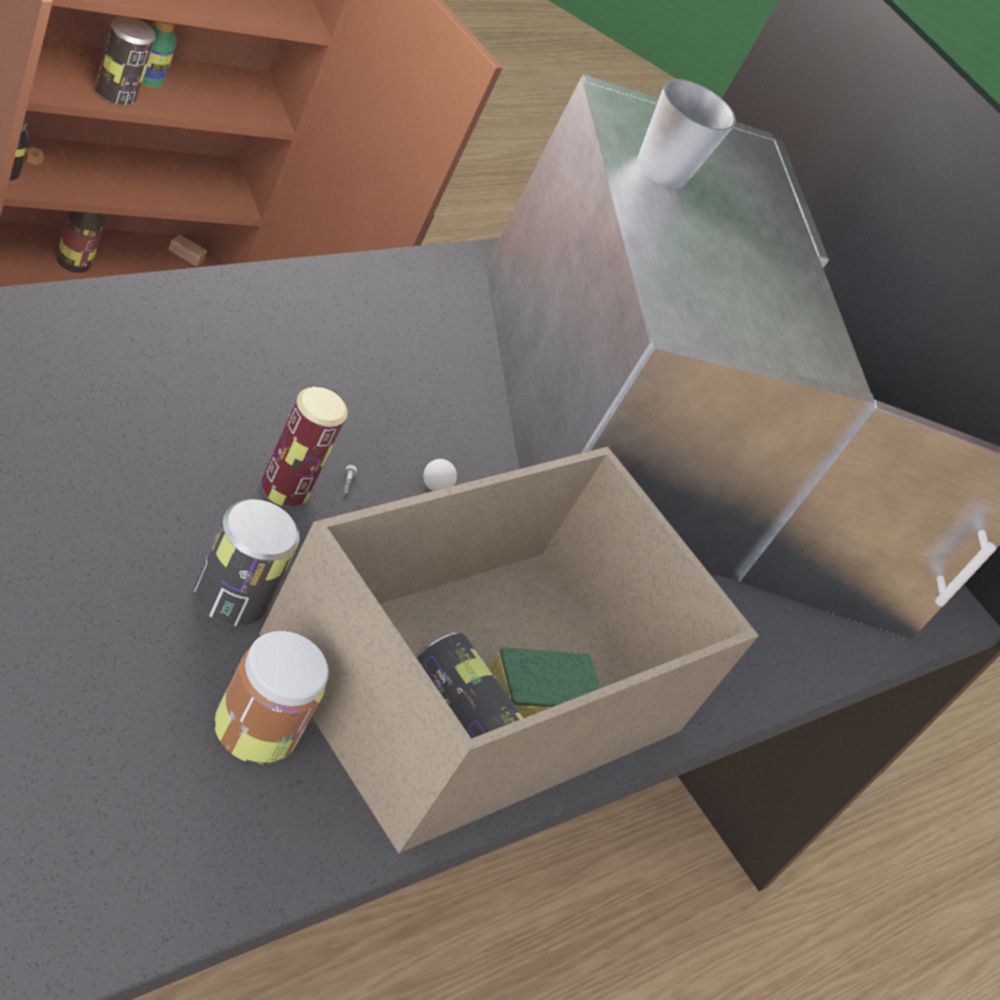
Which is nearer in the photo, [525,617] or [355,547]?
[355,547]

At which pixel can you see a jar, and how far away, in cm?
(271, 697), 140.4 cm

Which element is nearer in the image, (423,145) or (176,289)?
(176,289)

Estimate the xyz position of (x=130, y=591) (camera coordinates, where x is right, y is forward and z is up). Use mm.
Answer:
(-353, 1547, -87)

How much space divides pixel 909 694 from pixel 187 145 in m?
1.53

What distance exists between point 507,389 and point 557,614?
13.70 inches

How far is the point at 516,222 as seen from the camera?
206.1 cm

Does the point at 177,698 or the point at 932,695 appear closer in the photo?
the point at 177,698

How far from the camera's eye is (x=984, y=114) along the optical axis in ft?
6.39

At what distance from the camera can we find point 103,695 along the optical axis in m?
1.46

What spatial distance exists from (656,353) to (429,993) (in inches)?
38.47

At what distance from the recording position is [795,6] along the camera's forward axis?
2.13m

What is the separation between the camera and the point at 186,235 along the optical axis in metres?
2.96

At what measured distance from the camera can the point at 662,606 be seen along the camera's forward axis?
168.1 cm

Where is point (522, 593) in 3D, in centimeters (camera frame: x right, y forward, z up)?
(2.4, 175.3, -10.1)

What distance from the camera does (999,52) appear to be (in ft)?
12.69

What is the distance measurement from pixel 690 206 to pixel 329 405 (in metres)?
0.50

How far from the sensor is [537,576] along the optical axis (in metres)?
1.78
